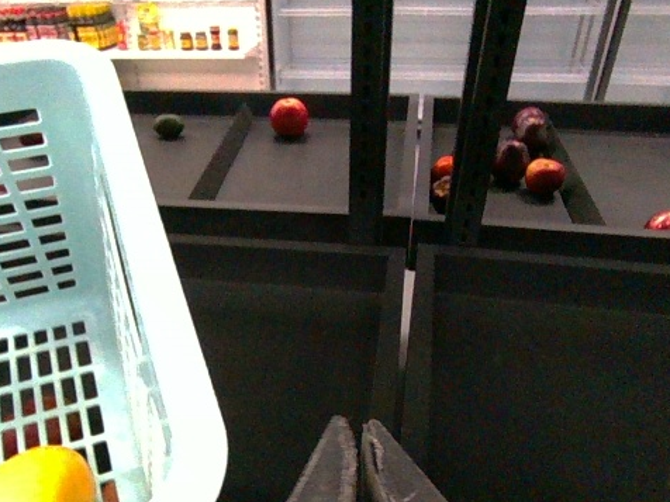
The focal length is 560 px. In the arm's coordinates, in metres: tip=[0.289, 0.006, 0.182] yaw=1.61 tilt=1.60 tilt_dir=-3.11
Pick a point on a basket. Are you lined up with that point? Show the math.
Basket: at (23, 319)
Where the gripper would land if it went straight down: (351, 438)
Gap right in the picture ≈ -0.220 m
Gap up in the picture ≈ 0.282 m
Picture right, in the arm's axes = (cos(yaw), sin(yaw)) = (cos(1.61), sin(1.61)) = (-0.039, 0.999)
Picture up, in the arm's axes = (-sin(yaw), cos(yaw)) = (-0.999, -0.039)
Move = gap right × picture right + gap up × picture up = -0.220 × (-0.039, 0.999) + 0.282 × (-0.999, -0.039) = (-0.273, -0.231) m
Target = tip + move = (0.289, 0.006) + (-0.273, -0.231) = (0.016, -0.225) m
Length of the move = √((-0.273)² + (-0.231)²) = 0.358 m
Lined up (within 0.02 m)? 0.358 ≥ 0.02, so no
